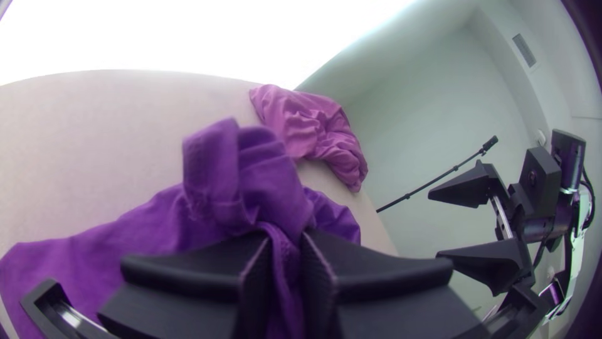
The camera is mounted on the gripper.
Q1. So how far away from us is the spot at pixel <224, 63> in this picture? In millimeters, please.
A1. 534 millimeters, roughly.

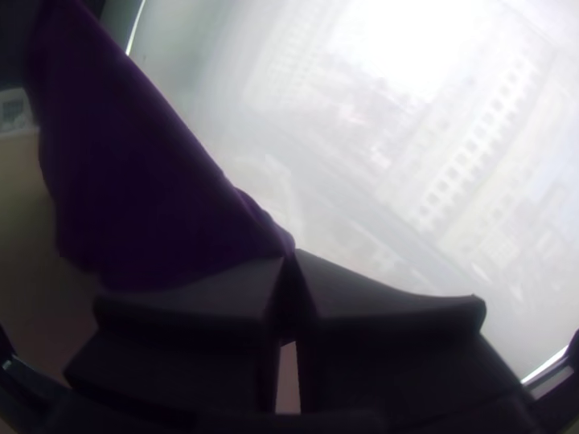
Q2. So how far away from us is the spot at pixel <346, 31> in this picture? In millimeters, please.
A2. 509 millimeters, roughly.

